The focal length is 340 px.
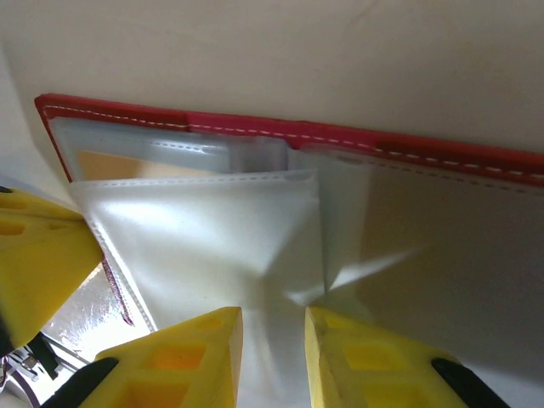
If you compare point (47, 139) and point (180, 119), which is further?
point (47, 139)

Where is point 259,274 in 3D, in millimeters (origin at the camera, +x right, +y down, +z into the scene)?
(-3, 18, 88)

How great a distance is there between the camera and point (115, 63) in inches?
3.18

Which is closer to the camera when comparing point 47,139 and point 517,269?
point 517,269

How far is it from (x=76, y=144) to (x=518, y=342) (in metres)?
0.122

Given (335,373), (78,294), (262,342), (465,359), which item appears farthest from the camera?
(78,294)

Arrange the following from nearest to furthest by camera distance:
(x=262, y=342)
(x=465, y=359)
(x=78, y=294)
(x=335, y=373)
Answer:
(x=335, y=373) → (x=465, y=359) → (x=262, y=342) → (x=78, y=294)

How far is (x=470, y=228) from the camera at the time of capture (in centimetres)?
6.2

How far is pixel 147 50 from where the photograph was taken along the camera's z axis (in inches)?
2.94

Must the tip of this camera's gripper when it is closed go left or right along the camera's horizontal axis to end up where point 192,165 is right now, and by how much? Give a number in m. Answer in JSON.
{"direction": "left", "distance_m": 0.020}

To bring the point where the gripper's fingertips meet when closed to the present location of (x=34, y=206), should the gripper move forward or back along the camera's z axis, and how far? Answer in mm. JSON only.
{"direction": "forward", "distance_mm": 23}

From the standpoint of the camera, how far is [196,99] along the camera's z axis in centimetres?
7.5

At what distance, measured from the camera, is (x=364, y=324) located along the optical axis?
0.257ft

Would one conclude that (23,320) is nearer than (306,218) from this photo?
No

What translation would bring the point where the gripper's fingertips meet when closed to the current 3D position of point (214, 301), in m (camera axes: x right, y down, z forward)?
(-0.019, -0.004, 0.009)

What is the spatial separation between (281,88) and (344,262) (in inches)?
1.60

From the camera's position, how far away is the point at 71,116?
95 mm

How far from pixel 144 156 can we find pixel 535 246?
86 mm

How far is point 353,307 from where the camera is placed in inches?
3.31

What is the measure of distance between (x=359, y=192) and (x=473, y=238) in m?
0.023

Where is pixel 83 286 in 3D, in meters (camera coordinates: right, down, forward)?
(-0.094, 0.041, 0.167)

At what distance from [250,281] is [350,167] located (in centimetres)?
4.4

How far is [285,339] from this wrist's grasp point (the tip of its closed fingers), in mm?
11

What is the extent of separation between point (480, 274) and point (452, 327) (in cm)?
1.8

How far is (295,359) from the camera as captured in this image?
0.105 metres

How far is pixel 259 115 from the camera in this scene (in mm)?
70

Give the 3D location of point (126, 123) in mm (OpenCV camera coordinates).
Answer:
(-37, -21, 85)
